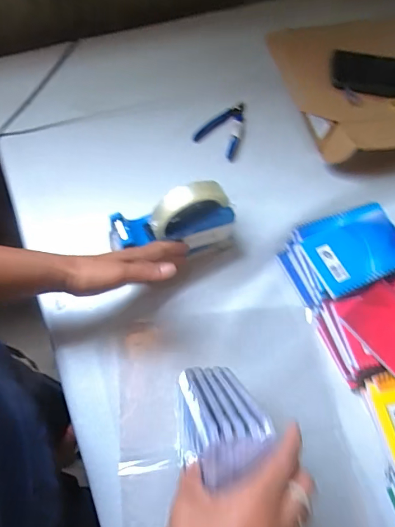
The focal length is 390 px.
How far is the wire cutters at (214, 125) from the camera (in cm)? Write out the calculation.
Edges: (193, 141), (244, 103)
Physical size ≈ 10.4 cm
Size in the image = √((244 − 193)² + (141 − 103)²) = 64 px
Distance from the camera = focal length × physical size ÷ size in the image = 390 × 10.4 ÷ 64 = 63.4 cm
